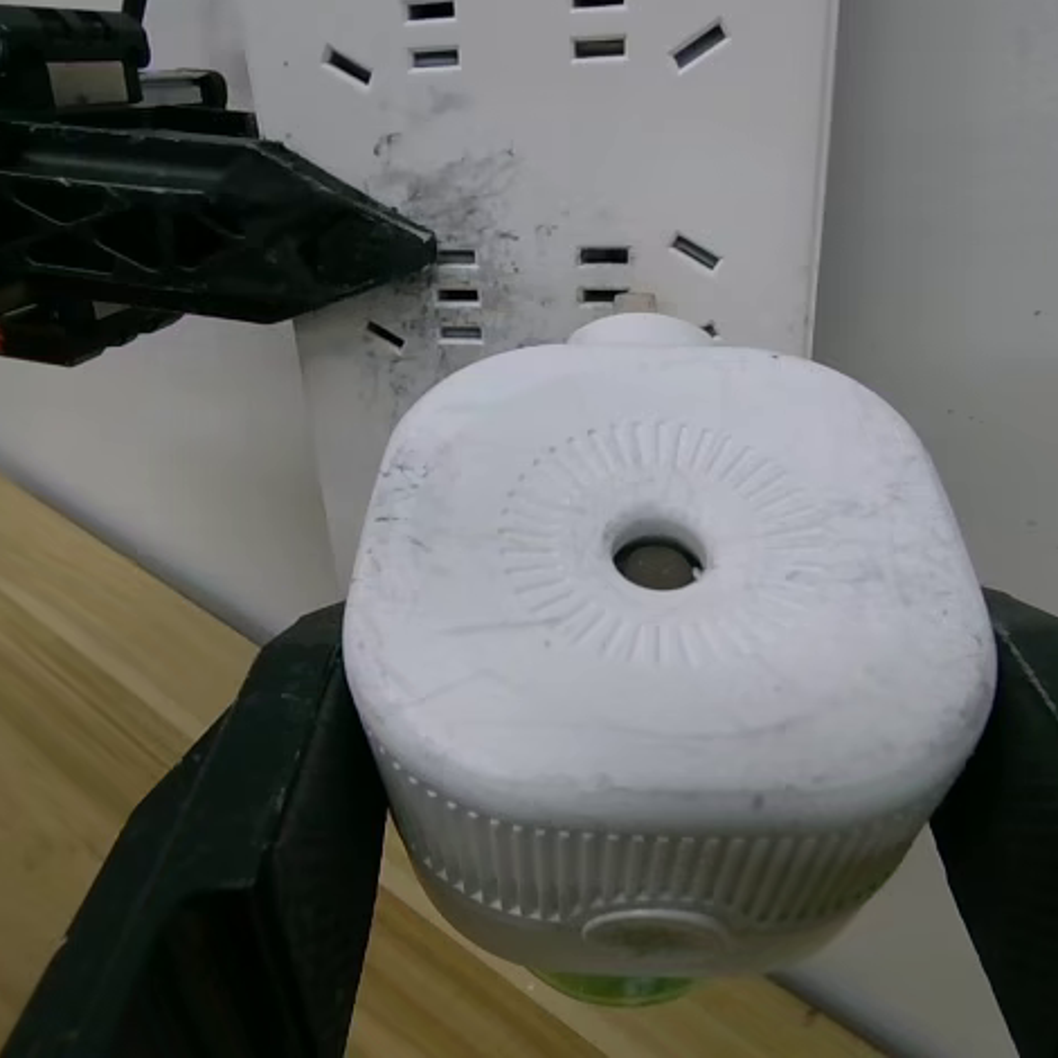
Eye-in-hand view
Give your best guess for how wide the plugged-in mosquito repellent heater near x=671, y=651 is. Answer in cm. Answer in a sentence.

To grasp the plugged-in mosquito repellent heater near x=671, y=651, the gripper must open about 5.3 centimetres.

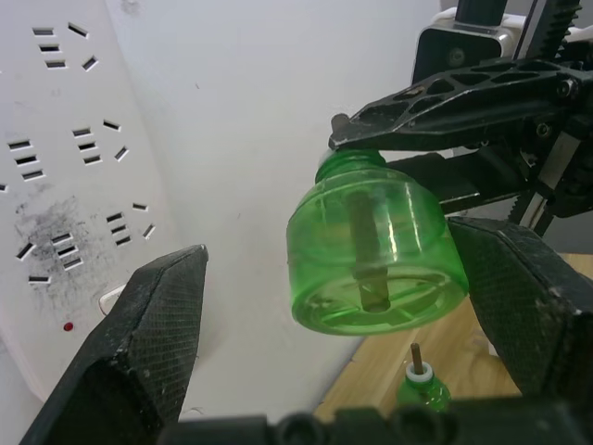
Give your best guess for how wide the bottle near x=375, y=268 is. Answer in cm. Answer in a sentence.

To grasp the bottle near x=375, y=268, the gripper must open about 4.2 centimetres.

